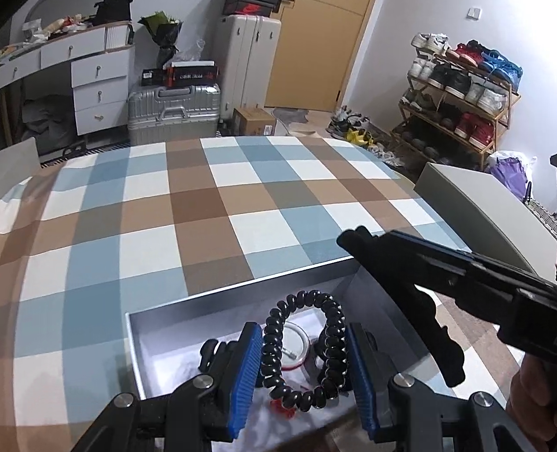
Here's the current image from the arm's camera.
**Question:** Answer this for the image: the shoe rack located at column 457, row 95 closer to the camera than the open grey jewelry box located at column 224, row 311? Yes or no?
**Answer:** no

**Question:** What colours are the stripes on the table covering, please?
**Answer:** The stripes are blue, brown and white.

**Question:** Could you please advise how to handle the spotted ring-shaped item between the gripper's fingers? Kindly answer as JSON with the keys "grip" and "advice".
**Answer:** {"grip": "gentle", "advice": "Please hold it lightly by opposite sides and move it slowly, so that it is not crushed or caught on the box."}

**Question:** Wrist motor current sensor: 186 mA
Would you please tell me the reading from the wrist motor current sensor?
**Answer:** 186 mA

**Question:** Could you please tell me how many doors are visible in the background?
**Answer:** One door

